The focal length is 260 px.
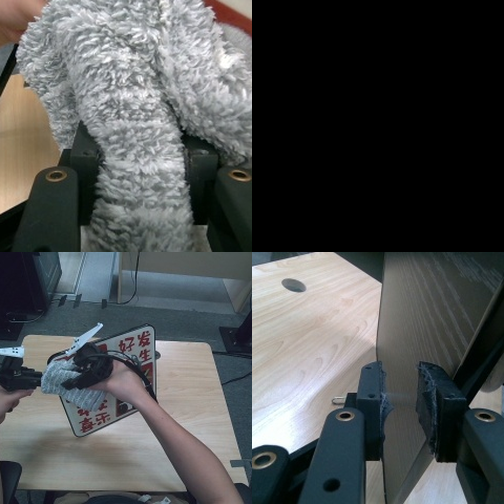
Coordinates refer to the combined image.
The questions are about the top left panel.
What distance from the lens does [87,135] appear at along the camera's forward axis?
89 millimetres

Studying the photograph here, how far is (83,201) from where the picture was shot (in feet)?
0.266

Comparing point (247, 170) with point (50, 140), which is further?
point (50, 140)

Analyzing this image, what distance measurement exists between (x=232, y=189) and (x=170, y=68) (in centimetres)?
4.1

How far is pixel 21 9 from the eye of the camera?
0.645 ft

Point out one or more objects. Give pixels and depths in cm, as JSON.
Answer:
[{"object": "grey cloth", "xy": [145, 87], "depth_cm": 8.6}]

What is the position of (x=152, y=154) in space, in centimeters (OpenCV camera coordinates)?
(0.8, 0.9, 8.1)

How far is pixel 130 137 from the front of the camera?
82 millimetres

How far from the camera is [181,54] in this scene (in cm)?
8.5

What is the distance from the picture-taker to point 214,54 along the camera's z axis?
0.087m

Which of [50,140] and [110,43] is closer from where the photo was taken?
[110,43]

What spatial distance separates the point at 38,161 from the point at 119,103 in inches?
12.42

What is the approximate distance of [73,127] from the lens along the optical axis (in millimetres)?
110

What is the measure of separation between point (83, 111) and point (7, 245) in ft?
0.149

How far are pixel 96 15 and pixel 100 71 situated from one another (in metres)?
0.020

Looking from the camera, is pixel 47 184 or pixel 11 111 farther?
pixel 11 111

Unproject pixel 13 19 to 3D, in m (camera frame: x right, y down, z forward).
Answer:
(-0.095, -0.090, 0.206)

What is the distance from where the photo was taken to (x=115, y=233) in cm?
7.5
